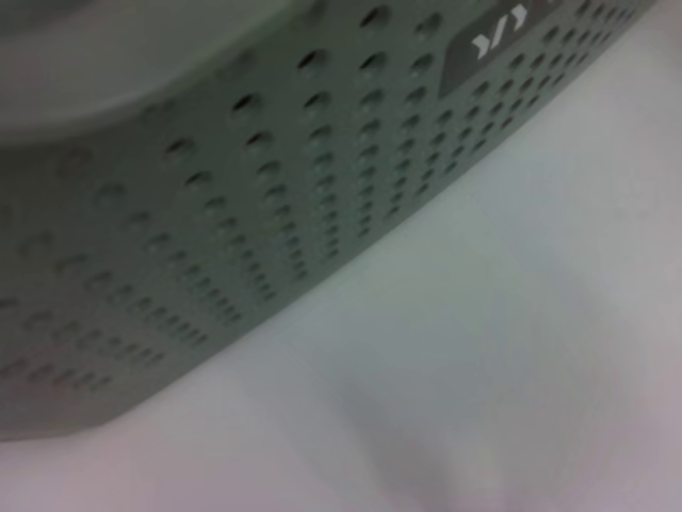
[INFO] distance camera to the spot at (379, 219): 17.6 centimetres.
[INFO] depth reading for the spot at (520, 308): 21.2 centimetres.
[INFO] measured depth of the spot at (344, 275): 21.5 centimetres.
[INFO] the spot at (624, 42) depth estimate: 23.5 centimetres.
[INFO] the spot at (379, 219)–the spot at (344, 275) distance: 4.3 centimetres.
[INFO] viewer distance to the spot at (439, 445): 20.1 centimetres.
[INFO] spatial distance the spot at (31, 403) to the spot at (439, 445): 12.1 centimetres.
